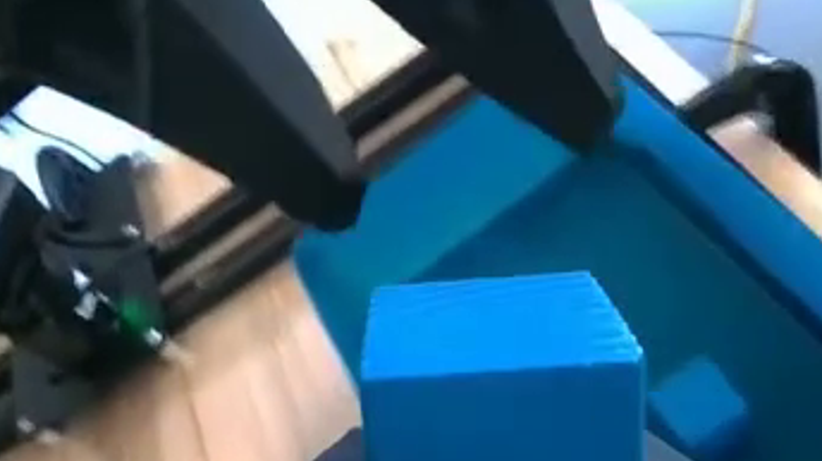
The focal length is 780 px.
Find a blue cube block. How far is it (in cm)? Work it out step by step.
Position in the image: (500, 443)
Edge pixels: (368, 448), (644, 433)
Span in pixels = sqrt((644 - 368)^2 + (448 - 433)^2) = 276 px
Physical span ≈ 2.9 cm
Distance from the camera = focal length * physical span / span in pixels = 780 * 2.9 / 276 = 8.2 cm
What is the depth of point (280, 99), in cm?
10.8
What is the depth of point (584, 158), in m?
0.434
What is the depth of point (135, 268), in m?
0.509
